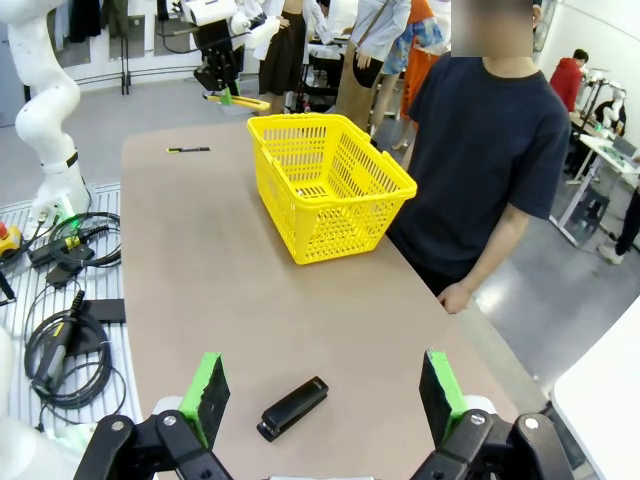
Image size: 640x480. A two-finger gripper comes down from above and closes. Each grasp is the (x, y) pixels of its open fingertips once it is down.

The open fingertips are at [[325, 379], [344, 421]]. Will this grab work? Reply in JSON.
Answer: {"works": false, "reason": "slips"}

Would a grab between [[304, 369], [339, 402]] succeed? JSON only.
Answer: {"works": false, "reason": "off_balance"}

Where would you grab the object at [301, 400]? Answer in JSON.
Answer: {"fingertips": [[279, 392], [307, 430]]}

